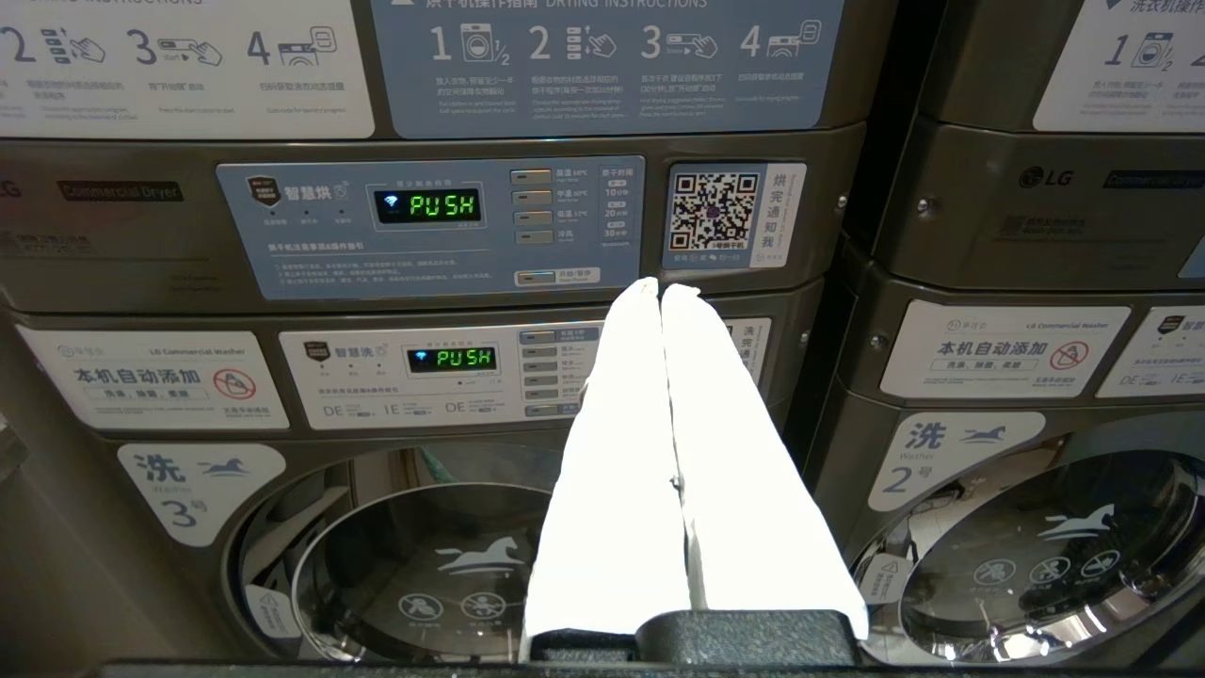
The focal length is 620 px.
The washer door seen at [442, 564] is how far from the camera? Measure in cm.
70.7 centimeters.
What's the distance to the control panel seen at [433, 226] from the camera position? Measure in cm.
43.4 centimeters.
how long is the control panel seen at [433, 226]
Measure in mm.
281 millimeters.
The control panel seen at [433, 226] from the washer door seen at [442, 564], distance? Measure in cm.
43.4 centimeters.
